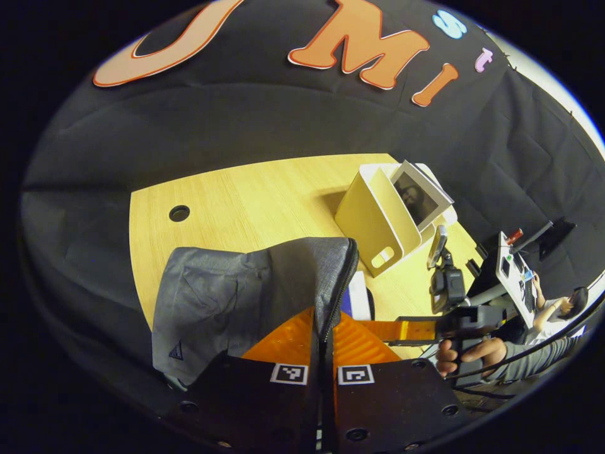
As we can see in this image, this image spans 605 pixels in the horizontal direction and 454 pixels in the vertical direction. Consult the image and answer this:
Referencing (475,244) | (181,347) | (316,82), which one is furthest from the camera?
(475,244)

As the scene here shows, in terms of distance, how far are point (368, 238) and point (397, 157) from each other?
80.8 centimetres

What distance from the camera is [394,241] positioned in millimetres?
399

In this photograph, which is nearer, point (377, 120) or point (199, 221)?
point (199, 221)

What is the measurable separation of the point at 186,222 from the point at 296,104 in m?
0.46

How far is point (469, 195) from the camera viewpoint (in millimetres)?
916

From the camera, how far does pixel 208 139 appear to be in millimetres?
453

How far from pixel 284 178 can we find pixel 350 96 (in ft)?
1.25

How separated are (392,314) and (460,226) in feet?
2.35

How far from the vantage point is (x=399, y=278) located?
19.98 inches

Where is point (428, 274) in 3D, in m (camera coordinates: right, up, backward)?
(0.405, -0.174, -0.541)

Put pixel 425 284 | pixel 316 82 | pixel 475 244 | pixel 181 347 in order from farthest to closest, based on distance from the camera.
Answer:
1. pixel 475 244
2. pixel 425 284
3. pixel 316 82
4. pixel 181 347

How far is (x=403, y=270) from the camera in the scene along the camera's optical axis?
1.732 feet

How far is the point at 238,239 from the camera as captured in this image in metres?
0.47

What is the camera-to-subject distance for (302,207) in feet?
1.92

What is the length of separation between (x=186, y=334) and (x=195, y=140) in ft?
1.65

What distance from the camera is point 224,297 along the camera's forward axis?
0.33m

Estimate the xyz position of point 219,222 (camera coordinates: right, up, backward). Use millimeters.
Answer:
(-212, 14, -486)

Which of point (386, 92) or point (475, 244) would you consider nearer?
point (386, 92)

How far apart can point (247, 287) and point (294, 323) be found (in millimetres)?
272

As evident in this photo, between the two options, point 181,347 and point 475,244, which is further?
point 475,244

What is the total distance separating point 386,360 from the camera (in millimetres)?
69

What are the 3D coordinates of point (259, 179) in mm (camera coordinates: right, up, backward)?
(-137, 172, -617)
